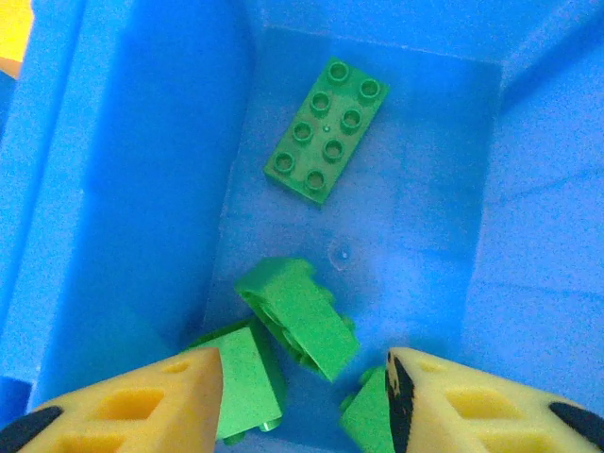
If I want the fingers aimed exactly at the long green lego @ (x=315, y=148), how do I shift them without going forward (meters)? Round it. Positive means right and down.
Answer: (0.01, -0.03)
is it lined up with the small green lego @ (x=293, y=306) within 0.036 metres or not
Reply YES or NO.
Answer: YES
would 0.031 metres of forward travel leave the gripper short of the small green lego @ (x=293, y=306)
Reply YES or NO.
Answer: YES
How far in the gripper's pointing direction does the long green lego @ (x=315, y=148) lie beyond the fingertips (meters)? Round it.
Answer: 0.10
